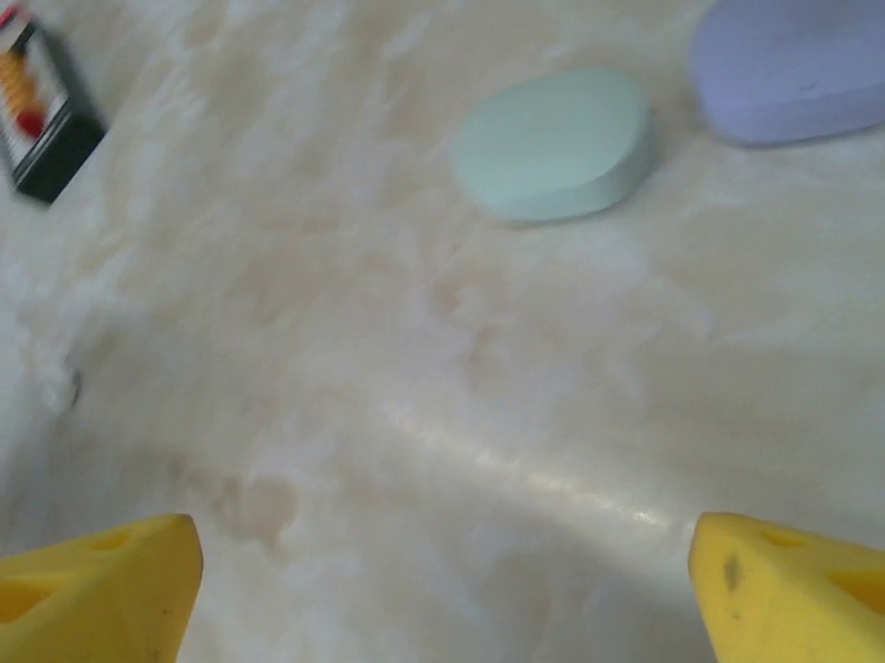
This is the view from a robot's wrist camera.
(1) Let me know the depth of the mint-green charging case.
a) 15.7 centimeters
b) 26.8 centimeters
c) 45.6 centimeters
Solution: a
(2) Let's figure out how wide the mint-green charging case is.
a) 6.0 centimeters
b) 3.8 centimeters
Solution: a
